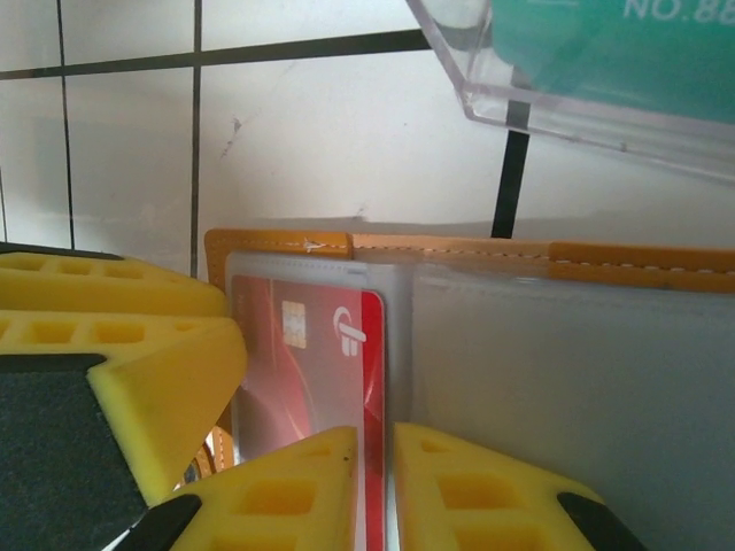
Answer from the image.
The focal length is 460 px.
(1) I'd like the distance from the camera to pixel <327, 180>. Reply in plain English.
Solution: Somewhere near 0.11 m.
(2) How far from the camera would you say pixel <397, 413> is? Reply in plain English.
Solution: The camera is 0.09 m from pixel <397, 413>.
(3) Could you estimate how far pixel <167, 215> is from the camera? Reply in plain English.
Solution: Roughly 0.15 m from the viewpoint.
(4) Which would the camera see as farther away: pixel <348, 196> or pixel <662, 307>? Reply in plain English.
Solution: Pixel <348, 196> is farther.
(5) Depth estimate for pixel <628, 379>, please. Reply in plain English.
Solution: 0.07 m or so.
